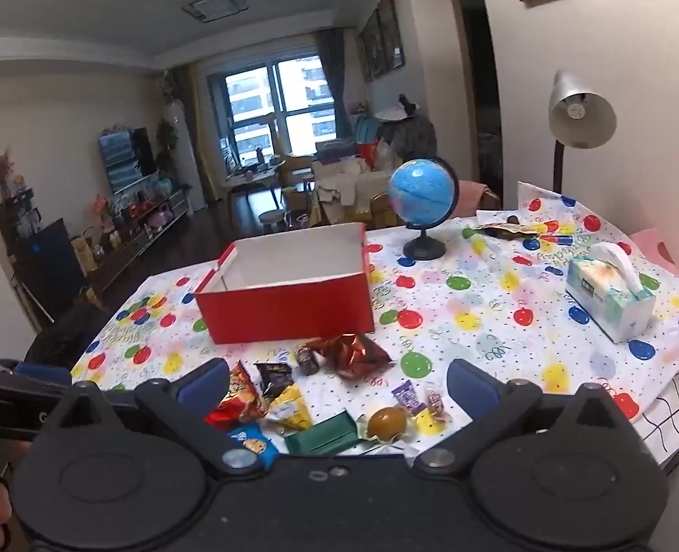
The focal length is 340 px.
* **distance between pixel (205, 234) and pixel (317, 75) (meters):** 2.92
* **pixel (510, 190) z distance from camera (meters):** 1.26
* **closest between pixel (154, 408) and pixel (298, 65):** pixel (154, 408)
* **pixel (317, 75) z distance from camera (meters):** 4.42
* **depth at pixel (486, 257) (meters):** 0.65
